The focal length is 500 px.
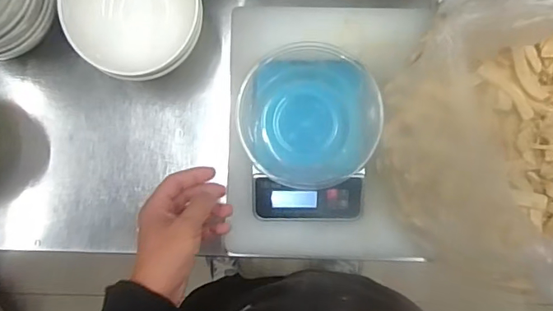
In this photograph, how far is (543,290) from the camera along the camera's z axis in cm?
59.9

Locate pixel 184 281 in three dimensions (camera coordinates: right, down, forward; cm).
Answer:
(-9.1, 12.5, 49.5)

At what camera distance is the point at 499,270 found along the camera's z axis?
617mm

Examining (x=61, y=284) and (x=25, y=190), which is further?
(x=61, y=284)

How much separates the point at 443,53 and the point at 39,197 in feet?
1.811

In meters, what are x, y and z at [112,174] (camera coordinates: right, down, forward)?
(-0.227, 0.027, 0.691)

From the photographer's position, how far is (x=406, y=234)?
2.158 ft

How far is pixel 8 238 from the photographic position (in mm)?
692

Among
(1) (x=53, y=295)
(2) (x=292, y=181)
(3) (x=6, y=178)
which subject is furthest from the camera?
(1) (x=53, y=295)

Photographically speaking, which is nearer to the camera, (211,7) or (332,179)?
(332,179)

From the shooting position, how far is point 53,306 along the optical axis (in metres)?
1.314

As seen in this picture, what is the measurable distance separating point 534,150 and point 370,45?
9.93 inches

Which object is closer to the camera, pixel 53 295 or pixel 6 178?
pixel 6 178

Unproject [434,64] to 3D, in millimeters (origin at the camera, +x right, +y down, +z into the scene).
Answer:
(165, -95, 520)

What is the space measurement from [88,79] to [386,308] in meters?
0.509

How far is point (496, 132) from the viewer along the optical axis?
0.616 m

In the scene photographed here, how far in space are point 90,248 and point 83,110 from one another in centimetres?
19.3

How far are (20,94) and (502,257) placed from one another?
0.676 m

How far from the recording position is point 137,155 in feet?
2.286

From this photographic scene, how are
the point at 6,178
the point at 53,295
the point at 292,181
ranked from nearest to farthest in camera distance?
1. the point at 292,181
2. the point at 6,178
3. the point at 53,295

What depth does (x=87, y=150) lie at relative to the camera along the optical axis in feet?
2.271

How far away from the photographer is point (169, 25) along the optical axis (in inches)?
25.75

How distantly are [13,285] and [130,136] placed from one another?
2.774ft
